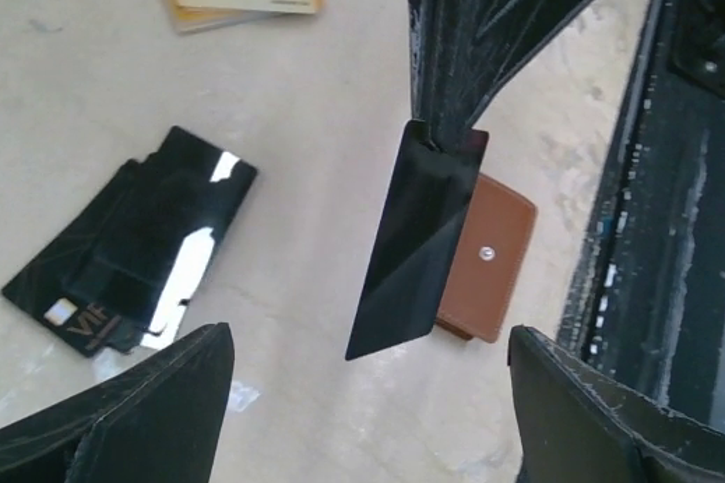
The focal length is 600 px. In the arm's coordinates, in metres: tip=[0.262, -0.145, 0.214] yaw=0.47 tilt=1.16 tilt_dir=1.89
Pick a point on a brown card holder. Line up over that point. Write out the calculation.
Brown card holder: pixel (500, 219)
Spot straight below the gripper: (259, 385)
Gap right in the picture ≈ 0.147 m
Gap up in the picture ≈ 0.108 m
Picture right, in the arm's axes = (cos(yaw), sin(yaw)) = (cos(0.47), sin(0.47)) = (0.892, 0.453)
Picture up, in the arm's axes = (-sin(yaw), cos(yaw)) = (-0.453, 0.892)
Move = gap right · picture right + gap up · picture up = 0.147 · (0.892, 0.453) + 0.108 · (-0.453, 0.892) = (0.082, 0.163) m
Goal = tip + move = (0.262, -0.145) + (0.082, 0.163) = (0.344, 0.018) m
Length of the move = √(0.082² + 0.163²) = 0.182 m
Lined up already (within 0.02 m)? 0.182 ≥ 0.02, so no
